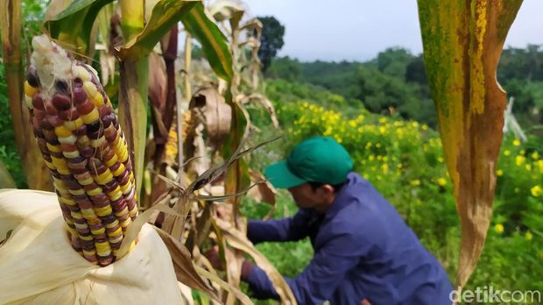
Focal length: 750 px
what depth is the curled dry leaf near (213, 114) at 169.1 centimetres
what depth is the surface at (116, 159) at 105.5 centimetres
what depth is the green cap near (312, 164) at 198.3 centimetres
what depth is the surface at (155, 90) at 159.4 centimetres
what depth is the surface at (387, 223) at 197.5 centimetres
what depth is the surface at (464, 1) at 120.5 centimetres
